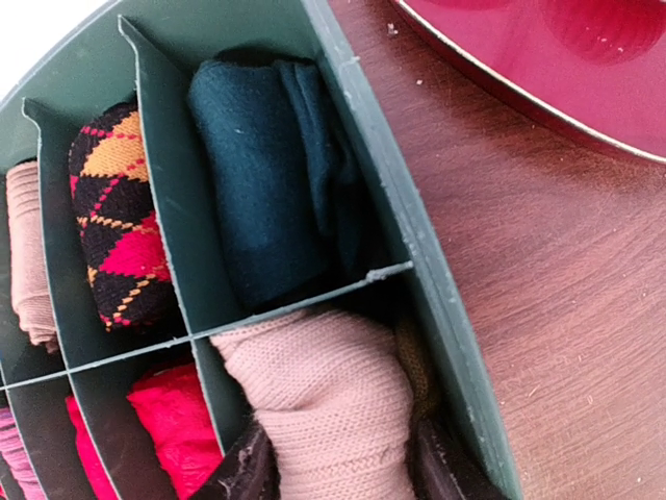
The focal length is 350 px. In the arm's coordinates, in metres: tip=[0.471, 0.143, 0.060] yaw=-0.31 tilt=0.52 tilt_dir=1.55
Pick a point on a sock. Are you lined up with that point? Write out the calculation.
Sock: at (31, 297)
Going straight down, the gripper lands at: (343, 437)
Error right in the picture ≈ -0.129 m
Error up in the picture ≈ 0.038 m
Picture right, in the arm's axes = (cos(yaw), sin(yaw)) = (cos(-0.31), sin(-0.31)) = (0.952, -0.305)
Picture up, in the arm's axes = (-sin(yaw), cos(yaw)) = (0.305, 0.952)
Move = error right * picture right + error up * picture up = -0.129 * (0.952, -0.305) + 0.038 * (0.305, 0.952) = (-0.111, 0.076) m
New position = tip + move = (0.471, 0.143) + (-0.111, 0.076) = (0.360, 0.219) m
Length of the move = sqrt((-0.111)^2 + 0.076^2) = 0.135 m
Lined up (within 0.02 m)? 0.135 >= 0.02, so no
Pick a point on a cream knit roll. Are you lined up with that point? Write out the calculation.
Cream knit roll: at (323, 379)
Going straight down, the gripper lands at: (343, 437)
Error right in the picture ≈ 0.000 m
Error up in the picture ≈ 0.024 m
Picture right, in the arm's axes = (cos(yaw), sin(yaw)) = (cos(-0.31), sin(-0.31)) = (0.952, -0.305)
Picture up, in the arm's axes = (-sin(yaw), cos(yaw)) = (0.305, 0.952)
Move = error right * picture right + error up * picture up = 0.000 * (0.952, -0.305) + 0.024 * (0.305, 0.952) = (0.007, 0.023) m
New position = tip + move = (0.471, 0.143) + (0.007, 0.023) = (0.478, 0.166) m
Length of the move = sqrt(0.007^2 + 0.023^2) = 0.024 m
Lined up (within 0.02 m)? 0.024 >= 0.02, so no
